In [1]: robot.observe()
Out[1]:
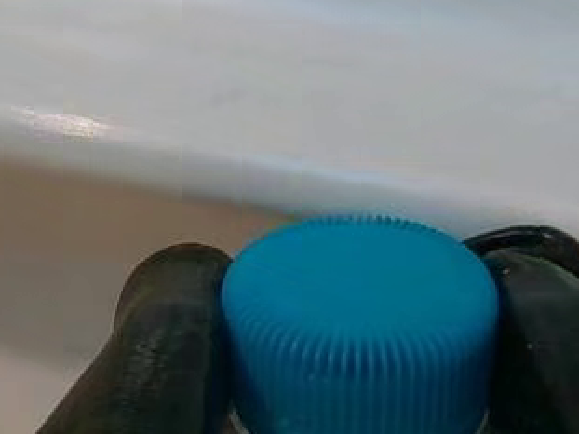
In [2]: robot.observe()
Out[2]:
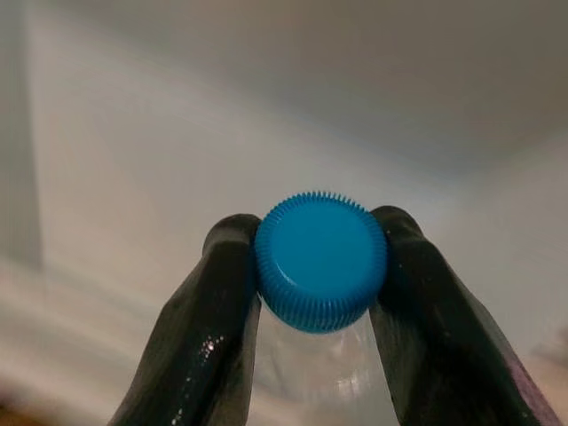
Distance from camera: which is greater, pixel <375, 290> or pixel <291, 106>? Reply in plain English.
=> That would be pixel <291, 106>.
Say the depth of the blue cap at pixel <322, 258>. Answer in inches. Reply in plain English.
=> Its depth is about 2.9 inches.
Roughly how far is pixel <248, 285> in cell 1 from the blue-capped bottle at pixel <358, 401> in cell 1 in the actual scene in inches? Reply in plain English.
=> Estimated: 0.7 inches.
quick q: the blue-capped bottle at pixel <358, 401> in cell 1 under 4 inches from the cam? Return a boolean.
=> true
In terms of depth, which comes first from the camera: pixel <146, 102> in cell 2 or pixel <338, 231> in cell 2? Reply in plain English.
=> Should be pixel <338, 231> in cell 2.
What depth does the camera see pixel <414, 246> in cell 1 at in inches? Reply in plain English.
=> Roughly 3.4 inches from the viewpoint.
